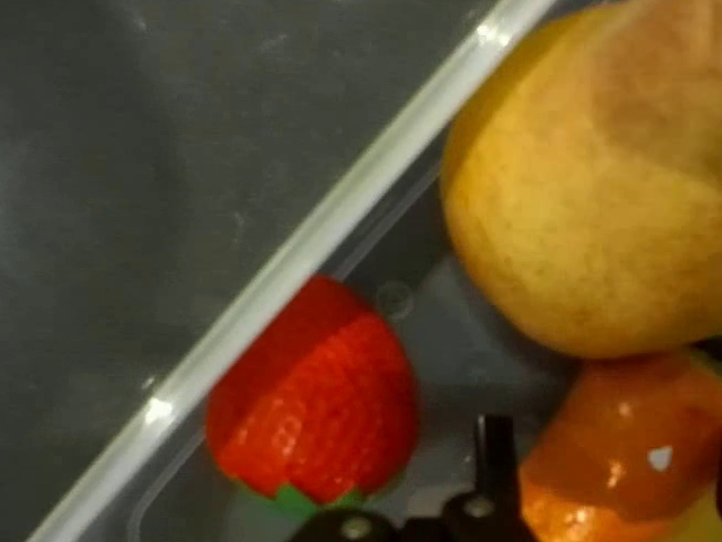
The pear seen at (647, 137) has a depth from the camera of 13 cm.
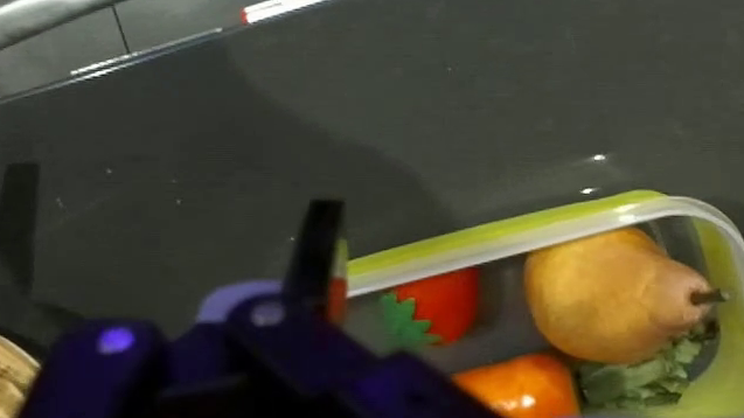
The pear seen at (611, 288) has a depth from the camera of 34 cm.
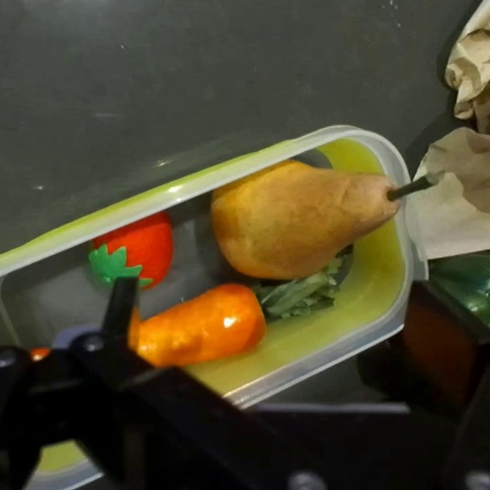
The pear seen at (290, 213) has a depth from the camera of 22 cm.
